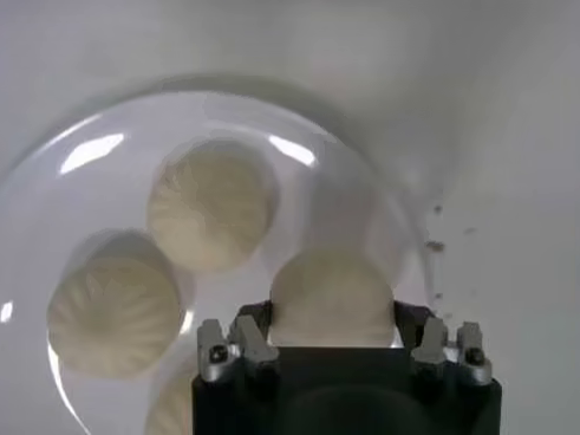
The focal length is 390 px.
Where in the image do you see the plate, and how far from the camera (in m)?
(323, 154), 0.275 m

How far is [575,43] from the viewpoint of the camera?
12.01 inches

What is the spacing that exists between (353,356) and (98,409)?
0.707ft

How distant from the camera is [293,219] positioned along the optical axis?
0.942 feet

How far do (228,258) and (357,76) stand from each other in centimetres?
16.8

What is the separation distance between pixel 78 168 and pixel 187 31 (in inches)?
4.93

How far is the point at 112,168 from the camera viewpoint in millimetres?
273

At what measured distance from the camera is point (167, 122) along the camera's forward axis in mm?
266

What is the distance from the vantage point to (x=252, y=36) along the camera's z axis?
29.2 centimetres

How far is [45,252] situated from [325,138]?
20.8cm

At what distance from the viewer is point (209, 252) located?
0.25 m

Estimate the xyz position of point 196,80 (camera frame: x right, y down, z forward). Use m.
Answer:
(-0.068, -0.100, 0.290)

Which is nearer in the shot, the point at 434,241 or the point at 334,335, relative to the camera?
the point at 334,335

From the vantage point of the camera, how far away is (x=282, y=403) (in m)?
0.13

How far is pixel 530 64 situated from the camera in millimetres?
303

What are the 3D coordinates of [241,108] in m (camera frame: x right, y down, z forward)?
(-0.032, -0.073, 0.263)

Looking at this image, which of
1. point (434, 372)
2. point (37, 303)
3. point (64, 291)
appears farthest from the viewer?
point (37, 303)

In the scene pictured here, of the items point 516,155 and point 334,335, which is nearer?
point 334,335
